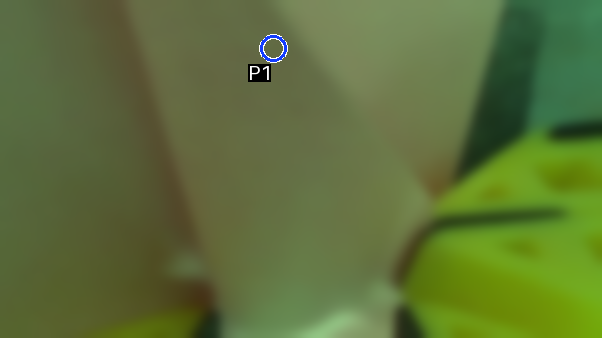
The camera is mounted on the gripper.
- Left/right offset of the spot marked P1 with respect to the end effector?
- 0.4 cm to the left
